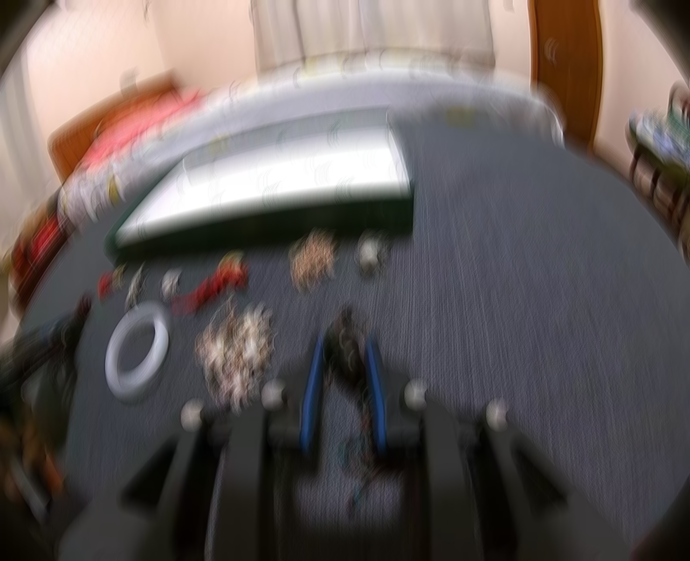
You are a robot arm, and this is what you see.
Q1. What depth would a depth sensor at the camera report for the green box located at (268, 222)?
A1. It's roughly 183 mm from the lens.

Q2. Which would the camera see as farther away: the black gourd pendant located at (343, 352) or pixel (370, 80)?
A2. That would be pixel (370, 80).

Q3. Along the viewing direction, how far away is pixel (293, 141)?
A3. That's 329 mm.

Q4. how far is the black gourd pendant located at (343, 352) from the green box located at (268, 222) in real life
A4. approx 113 mm

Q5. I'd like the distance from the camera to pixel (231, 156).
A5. The depth is 346 mm.

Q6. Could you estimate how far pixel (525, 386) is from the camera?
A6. 100 mm from the camera.

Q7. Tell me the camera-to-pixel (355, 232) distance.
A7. About 187 mm.

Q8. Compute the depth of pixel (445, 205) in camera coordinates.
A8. Looks like 204 mm.

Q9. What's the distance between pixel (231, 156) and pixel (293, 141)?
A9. 101 mm

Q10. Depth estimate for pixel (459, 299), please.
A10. Pixel (459, 299) sits about 142 mm away.

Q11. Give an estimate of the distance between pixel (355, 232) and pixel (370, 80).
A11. roughly 464 mm

